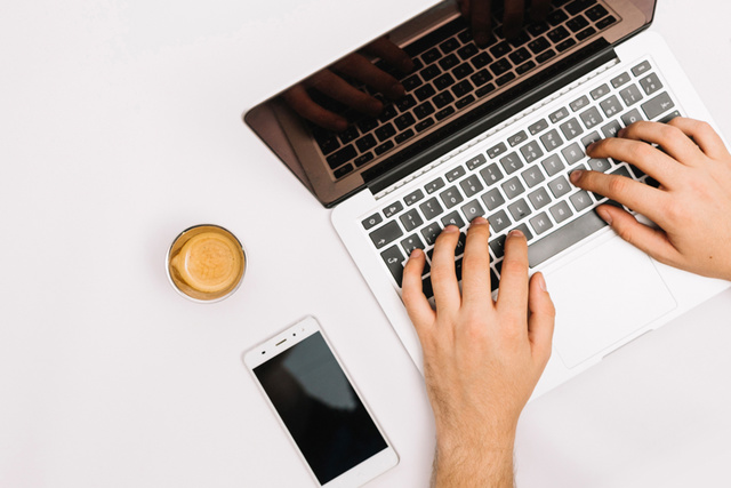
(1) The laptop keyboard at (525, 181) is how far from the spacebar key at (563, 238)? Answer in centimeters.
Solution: About 5.7 centimeters.
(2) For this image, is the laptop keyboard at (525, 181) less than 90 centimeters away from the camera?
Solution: Yes.
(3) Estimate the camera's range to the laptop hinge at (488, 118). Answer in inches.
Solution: About 22.8 inches.
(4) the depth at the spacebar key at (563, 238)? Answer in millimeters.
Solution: About 584 millimeters.
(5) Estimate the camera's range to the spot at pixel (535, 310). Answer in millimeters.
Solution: About 578 millimeters.
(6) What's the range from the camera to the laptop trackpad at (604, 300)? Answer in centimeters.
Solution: About 58.6 centimeters.
